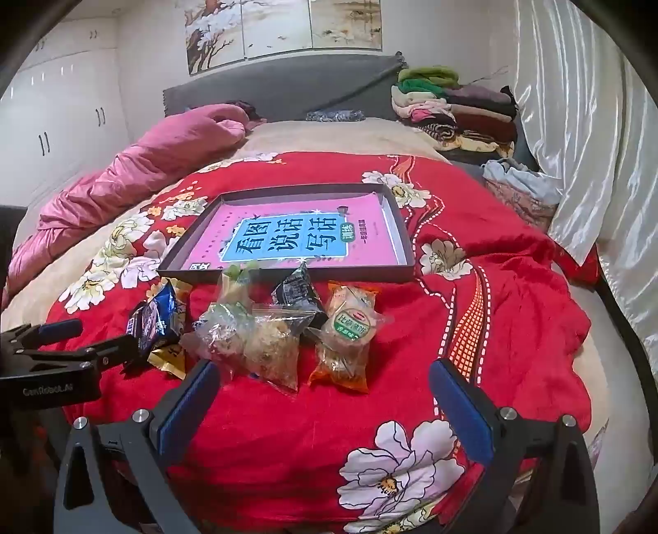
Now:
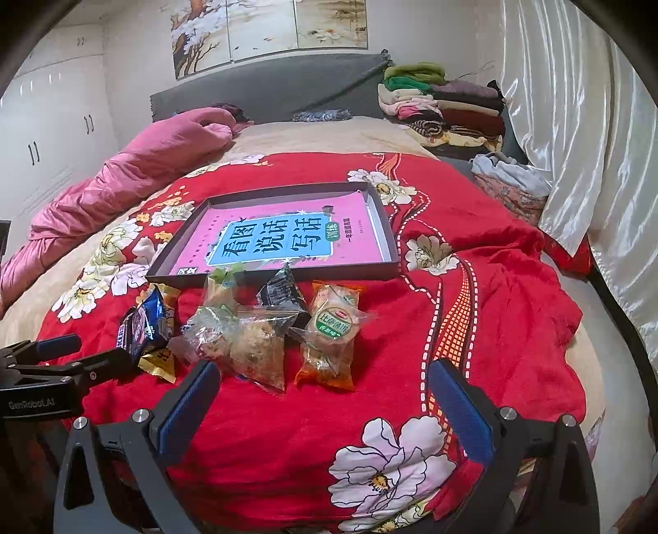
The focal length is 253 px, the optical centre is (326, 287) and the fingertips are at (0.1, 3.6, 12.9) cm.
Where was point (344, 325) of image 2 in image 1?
[361, 327]
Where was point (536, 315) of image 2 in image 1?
[546, 323]
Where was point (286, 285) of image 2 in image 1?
[302, 285]
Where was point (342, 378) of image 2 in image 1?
[357, 380]
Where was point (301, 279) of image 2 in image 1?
[317, 279]
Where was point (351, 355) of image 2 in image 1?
[366, 357]
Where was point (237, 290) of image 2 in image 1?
[252, 287]
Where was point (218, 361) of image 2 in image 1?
[229, 359]
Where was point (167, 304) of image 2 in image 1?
[180, 299]
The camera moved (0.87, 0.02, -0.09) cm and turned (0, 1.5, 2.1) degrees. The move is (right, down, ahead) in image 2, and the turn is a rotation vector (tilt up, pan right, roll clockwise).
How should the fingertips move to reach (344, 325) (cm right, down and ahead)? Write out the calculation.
Same point in image 1: (361, 327)
Lens distortion: small
Corrected for the turn = (361, 327) rotated by (0, -1.5, -2.1) degrees = (356, 326)
Parallax in x = 356 - 344 = 12 px
Pixels from centre = 356 - 326 = 30 px
Depth = (focal length * move right - pixels from centre * move ahead) / parallax = (253 * 0.87 - 30 * (-0.09)) / 12 = (220.11 - (-2.7)) / 12 = 222.81 / 12 = 18.6 cm
Right of the camera = (x - centre x) * depth / focal length = (344 - 326) * 18.6 / 253 = 1.3 cm
Down from the camera = (y - centre y) * depth / focal length = (325 - 287) * 18.6 / 253 = 2.8 cm
From the fingertips = (right, down, depth) - fingertips = (1.3, 2.8, 18.6) - (0.1, 3.6, 12.9) = (1.2, -0.8, 5.7) cm
Is that point where the fingertips would close? no
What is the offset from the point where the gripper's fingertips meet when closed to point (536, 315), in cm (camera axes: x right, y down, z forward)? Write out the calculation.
Same point in image 1: (546, 323)
Lens distortion: too large to triangulate
Depth by eye ~ 20.1 cm
Right of the camera ~ 22.6 cm
Down from the camera ~ 3.0 cm
From the fingertips = (right, down, depth) - fingertips = (22.6, 3.0, 20.1) - (0.1, 3.6, 12.9) = (22.5, -0.6, 7.2) cm
Is that point where the fingertips would close? no
